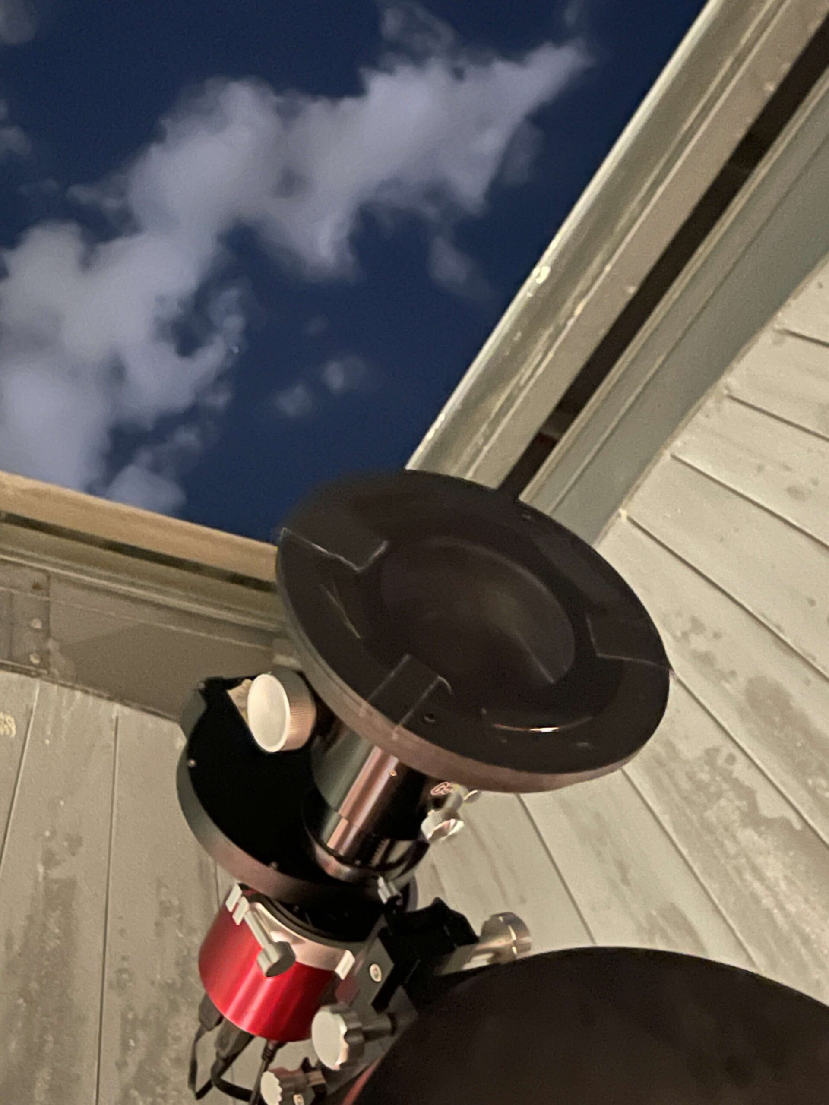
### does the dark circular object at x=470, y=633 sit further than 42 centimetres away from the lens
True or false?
True

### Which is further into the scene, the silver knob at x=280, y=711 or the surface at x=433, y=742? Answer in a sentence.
The silver knob at x=280, y=711 sits farther back.

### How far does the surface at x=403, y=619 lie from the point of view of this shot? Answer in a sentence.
That's 64.6 centimetres.

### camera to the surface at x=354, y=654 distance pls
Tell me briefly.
Roughly 61.7 centimetres.

